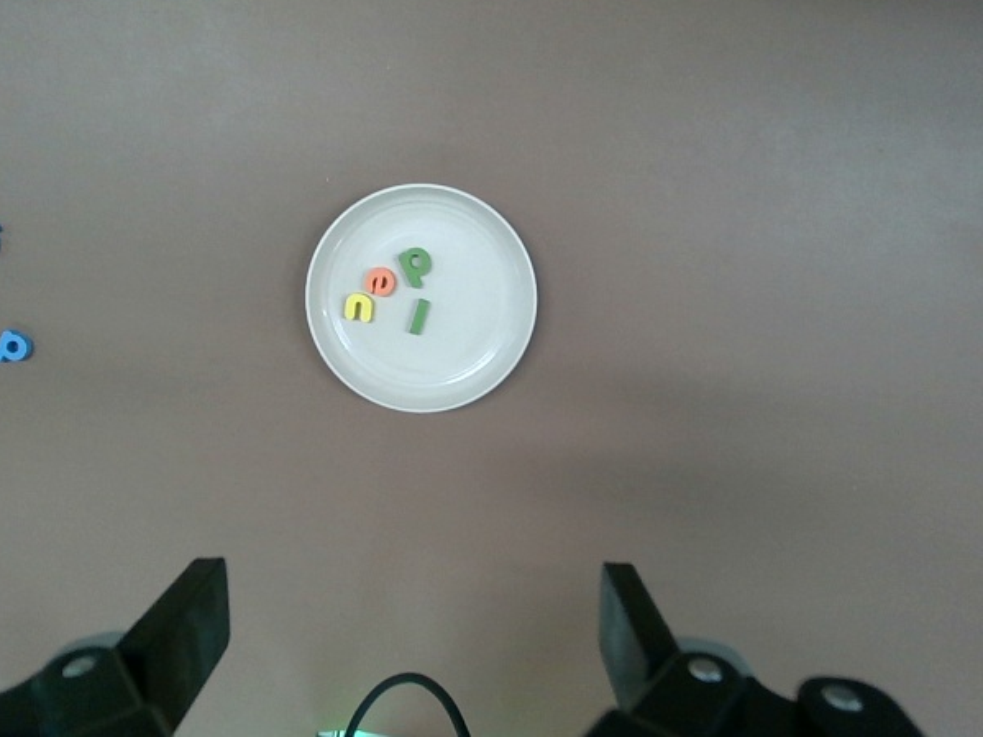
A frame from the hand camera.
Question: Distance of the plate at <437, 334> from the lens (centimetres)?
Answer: ~57.1 cm

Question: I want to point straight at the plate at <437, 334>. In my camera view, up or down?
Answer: up

